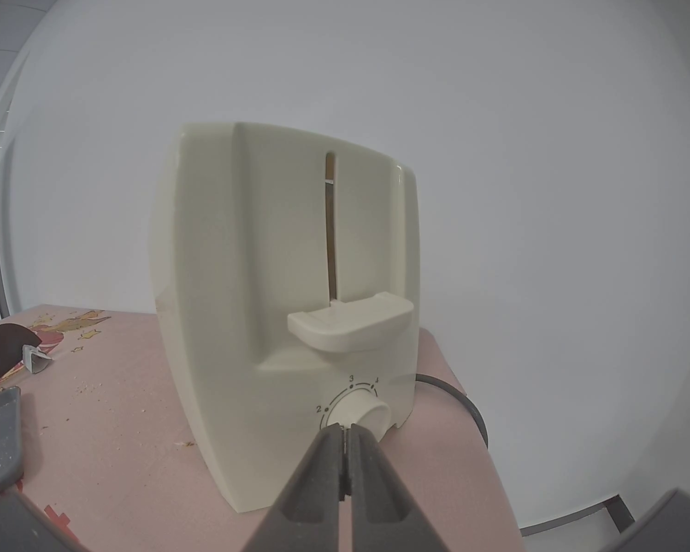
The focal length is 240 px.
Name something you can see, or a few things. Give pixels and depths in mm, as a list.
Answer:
- dial [354,406]: 93 mm

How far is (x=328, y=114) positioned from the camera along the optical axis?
0.293m

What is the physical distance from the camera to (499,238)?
298mm

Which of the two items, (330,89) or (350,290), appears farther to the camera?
(330,89)

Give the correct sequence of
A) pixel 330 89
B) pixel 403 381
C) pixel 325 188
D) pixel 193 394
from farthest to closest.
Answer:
pixel 330 89
pixel 403 381
pixel 325 188
pixel 193 394

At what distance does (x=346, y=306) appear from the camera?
3.80 inches

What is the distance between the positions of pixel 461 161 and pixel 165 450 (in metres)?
0.421

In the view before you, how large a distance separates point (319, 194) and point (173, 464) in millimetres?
170

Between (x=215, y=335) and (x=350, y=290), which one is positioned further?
(x=350, y=290)

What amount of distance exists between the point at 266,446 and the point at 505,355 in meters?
0.385

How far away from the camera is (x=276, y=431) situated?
7.9 cm

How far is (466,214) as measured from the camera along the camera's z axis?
300 mm

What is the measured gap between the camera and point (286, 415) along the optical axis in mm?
81

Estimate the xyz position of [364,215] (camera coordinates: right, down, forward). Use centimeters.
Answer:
(0.9, -2.8, 10.7)

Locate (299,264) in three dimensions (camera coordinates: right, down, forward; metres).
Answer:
(-0.017, -0.004, 0.088)

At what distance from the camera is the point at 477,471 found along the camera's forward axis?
9.7 centimetres

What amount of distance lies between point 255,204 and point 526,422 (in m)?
0.534

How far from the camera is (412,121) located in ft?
0.934
